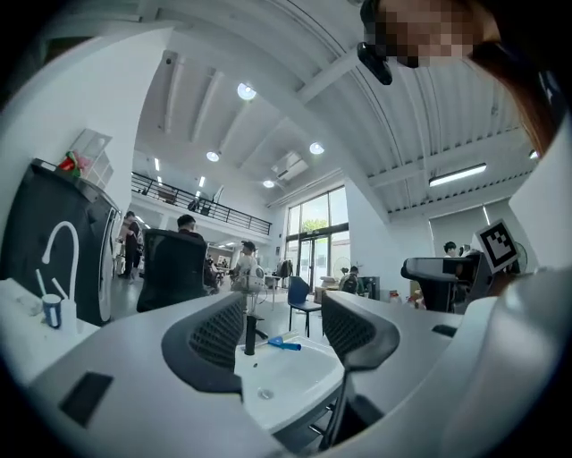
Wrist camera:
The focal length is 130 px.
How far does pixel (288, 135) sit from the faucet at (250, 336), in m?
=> 6.31
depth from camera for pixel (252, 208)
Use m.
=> 8.06
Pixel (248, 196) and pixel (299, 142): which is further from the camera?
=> pixel (248, 196)
